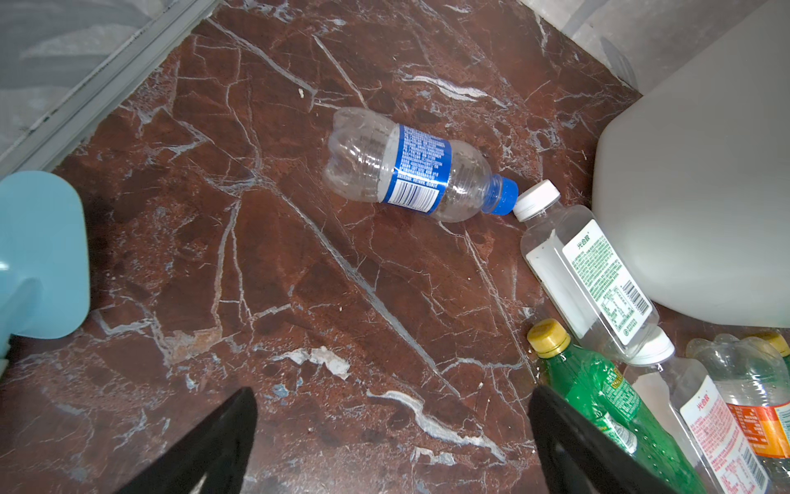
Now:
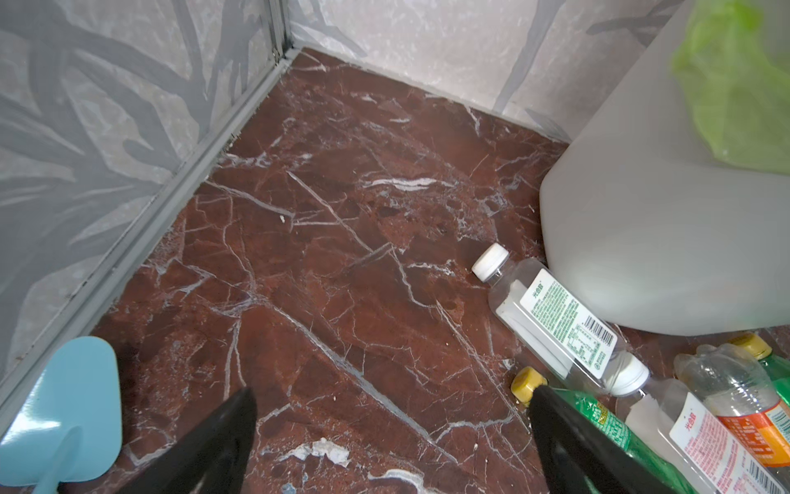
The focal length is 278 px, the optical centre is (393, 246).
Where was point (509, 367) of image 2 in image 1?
[528, 315]
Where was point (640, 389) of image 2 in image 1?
[659, 363]
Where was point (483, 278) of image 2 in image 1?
[521, 217]
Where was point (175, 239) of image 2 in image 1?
[165, 84]
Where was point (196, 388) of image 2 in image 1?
[182, 265]
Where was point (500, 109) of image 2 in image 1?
[573, 30]
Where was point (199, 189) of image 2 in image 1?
[199, 28]
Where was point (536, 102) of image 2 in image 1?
[618, 30]
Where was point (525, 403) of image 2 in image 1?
[539, 353]
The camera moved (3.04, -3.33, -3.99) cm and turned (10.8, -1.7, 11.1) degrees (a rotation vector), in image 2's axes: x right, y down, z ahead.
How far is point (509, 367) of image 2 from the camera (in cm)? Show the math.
Same point in image 1: (528, 315)
Lens distortion: small
Without the rotation = (528, 315) rotated by (-10.8, 1.7, -11.1) degrees = (564, 344)
Shift in x = 564 - 509 = 55 px
Pixels from centre = 564 - 393 = 171 px
Depth = (focal length · move right - pixels from centre · move ahead) / shift = (278 · 3.04 - 171 · (-3.99)) / 55 = (845.12 - (-682.29)) / 55 = 1527.41 / 55 = 27.8 cm
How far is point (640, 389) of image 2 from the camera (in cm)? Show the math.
Same point in image 1: (659, 363)
Lens distortion: small, but non-square pixels can throw off triangulation
Depth by eye ≈ 25.6 cm
